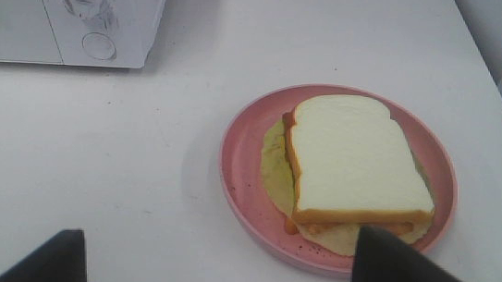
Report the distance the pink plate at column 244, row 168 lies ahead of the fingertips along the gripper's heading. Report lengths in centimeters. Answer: Something like 30.1 cm.
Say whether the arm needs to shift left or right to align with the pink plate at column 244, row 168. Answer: That's right.
